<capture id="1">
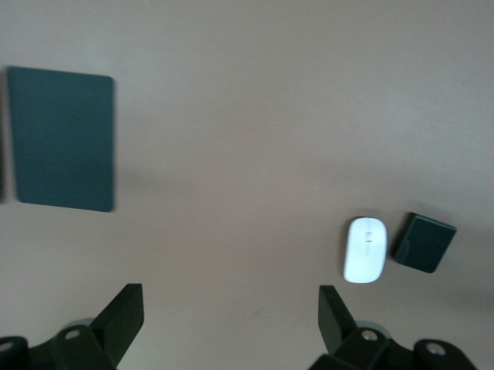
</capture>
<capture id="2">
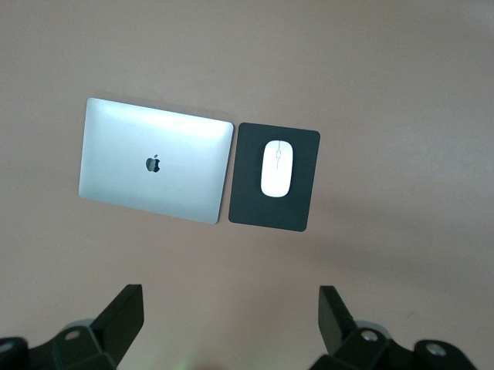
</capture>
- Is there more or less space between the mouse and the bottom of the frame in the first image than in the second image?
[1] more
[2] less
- [2] less
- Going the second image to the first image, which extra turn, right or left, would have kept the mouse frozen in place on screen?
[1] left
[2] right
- [2] right
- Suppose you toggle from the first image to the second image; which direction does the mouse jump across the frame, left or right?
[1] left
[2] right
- [1] left
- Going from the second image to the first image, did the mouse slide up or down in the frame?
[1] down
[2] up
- [1] down
